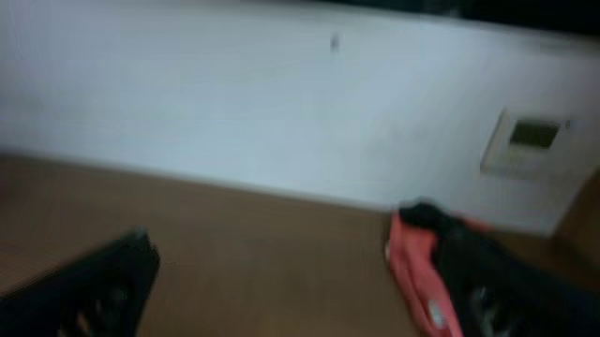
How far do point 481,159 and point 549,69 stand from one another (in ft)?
0.647

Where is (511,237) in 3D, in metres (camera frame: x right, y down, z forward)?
(0.468, 0.153, 0.659)

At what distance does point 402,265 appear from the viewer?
19.46 inches

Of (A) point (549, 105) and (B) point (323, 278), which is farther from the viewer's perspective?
(A) point (549, 105)

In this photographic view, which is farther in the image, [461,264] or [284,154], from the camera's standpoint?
[284,154]

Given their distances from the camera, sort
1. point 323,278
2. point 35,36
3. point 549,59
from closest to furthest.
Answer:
point 323,278 → point 549,59 → point 35,36

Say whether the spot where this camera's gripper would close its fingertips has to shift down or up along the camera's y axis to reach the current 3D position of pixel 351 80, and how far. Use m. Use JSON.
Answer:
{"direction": "up", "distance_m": 0.205}

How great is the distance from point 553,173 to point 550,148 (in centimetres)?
6.2

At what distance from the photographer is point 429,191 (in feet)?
2.221

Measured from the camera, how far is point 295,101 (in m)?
0.617

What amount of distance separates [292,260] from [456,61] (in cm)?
46.6

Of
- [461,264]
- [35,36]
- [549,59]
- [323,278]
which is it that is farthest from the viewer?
[35,36]

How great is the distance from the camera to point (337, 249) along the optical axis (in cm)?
55.2

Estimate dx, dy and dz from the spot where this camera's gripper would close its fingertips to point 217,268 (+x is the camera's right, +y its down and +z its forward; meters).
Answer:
(-0.124, 0.124, 0.383)

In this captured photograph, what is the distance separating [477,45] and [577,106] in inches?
9.19

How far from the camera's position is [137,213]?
573mm

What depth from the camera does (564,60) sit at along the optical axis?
540 mm

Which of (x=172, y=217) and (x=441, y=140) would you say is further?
(x=441, y=140)

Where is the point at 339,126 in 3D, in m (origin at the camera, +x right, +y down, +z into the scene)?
(0.088, -0.085, 0.632)

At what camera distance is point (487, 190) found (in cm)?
66.4

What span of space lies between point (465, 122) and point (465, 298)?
60.3 centimetres

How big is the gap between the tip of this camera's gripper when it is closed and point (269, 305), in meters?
0.370

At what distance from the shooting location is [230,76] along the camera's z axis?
607 millimetres

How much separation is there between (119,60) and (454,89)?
0.666 meters

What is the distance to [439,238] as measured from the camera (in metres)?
0.530

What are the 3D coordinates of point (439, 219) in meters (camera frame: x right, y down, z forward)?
(0.264, 0.097, 0.564)

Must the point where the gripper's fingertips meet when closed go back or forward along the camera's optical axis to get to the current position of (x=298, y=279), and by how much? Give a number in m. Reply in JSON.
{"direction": "forward", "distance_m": 0.383}
